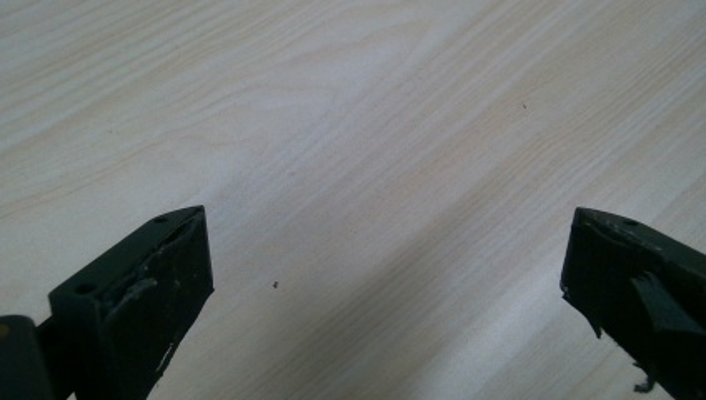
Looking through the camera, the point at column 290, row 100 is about 161 millimeters away.
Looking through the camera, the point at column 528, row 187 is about 155 millimeters away.
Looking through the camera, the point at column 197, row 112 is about 157 millimeters away.
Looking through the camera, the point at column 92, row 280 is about 60 millimeters away.
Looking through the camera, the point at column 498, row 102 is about 166 millimeters away.
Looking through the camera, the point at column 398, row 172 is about 154 millimeters away.
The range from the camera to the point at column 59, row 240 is 139 millimeters.
